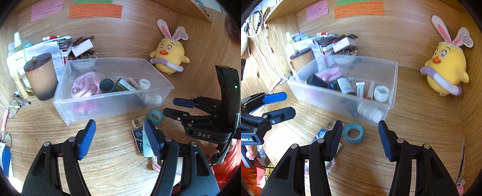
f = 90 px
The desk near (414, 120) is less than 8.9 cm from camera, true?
no

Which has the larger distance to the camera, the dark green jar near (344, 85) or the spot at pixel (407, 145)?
dark green jar near (344, 85)

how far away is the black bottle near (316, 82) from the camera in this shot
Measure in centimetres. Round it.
17

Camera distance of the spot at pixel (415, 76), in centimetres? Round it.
30

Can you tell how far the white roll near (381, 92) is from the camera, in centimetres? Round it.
22

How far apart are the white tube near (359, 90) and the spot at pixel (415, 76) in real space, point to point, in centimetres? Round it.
23

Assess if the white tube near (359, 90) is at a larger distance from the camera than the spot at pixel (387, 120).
yes

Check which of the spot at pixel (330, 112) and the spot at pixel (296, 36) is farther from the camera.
spot at pixel (296, 36)

